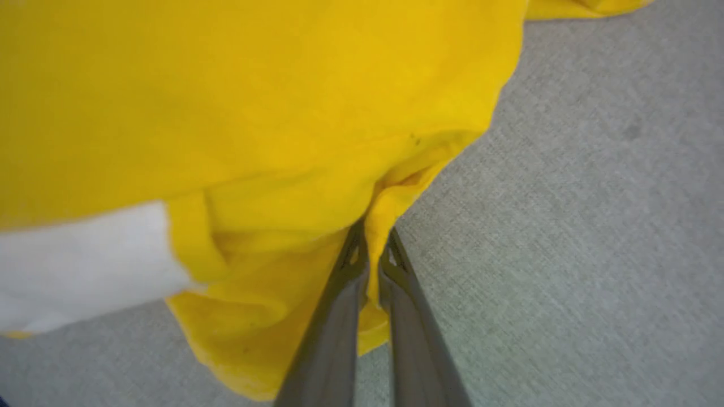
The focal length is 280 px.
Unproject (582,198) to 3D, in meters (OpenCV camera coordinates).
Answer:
(0.074, -0.002, 0.092)

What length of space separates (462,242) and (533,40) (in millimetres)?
75

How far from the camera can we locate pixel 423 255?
0.090 meters

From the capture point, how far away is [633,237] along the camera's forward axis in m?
0.092

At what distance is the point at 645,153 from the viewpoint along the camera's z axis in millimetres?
95

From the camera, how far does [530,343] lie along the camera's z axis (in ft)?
0.292

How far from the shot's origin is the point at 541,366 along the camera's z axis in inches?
3.49

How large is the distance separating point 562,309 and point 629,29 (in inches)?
4.19

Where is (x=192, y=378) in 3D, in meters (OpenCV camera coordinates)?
(-0.057, 0.059, 0.091)

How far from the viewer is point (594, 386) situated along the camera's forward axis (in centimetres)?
8.9

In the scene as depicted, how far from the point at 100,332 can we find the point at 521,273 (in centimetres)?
14.2

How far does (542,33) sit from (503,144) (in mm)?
44

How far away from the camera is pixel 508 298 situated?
0.293 feet

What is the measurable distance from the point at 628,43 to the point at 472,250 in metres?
0.098

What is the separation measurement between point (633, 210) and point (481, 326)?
6.7 cm

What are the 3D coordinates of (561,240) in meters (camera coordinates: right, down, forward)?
(0.066, 0.012, 0.091)

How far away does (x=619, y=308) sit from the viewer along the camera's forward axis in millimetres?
90

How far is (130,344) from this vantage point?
8.9 cm
